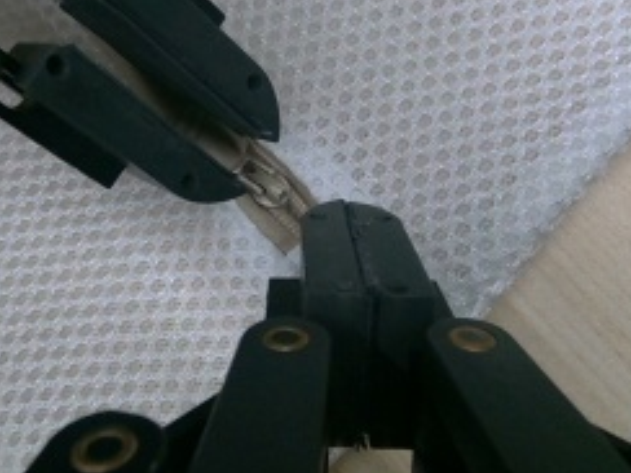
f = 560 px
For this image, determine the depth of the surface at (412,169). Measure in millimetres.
114 millimetres
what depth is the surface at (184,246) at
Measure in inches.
4.6 inches
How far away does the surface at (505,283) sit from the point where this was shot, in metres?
0.110 metres
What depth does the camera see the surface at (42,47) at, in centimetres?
7.4 centimetres
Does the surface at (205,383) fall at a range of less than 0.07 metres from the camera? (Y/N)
N
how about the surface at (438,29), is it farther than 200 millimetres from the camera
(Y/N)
N
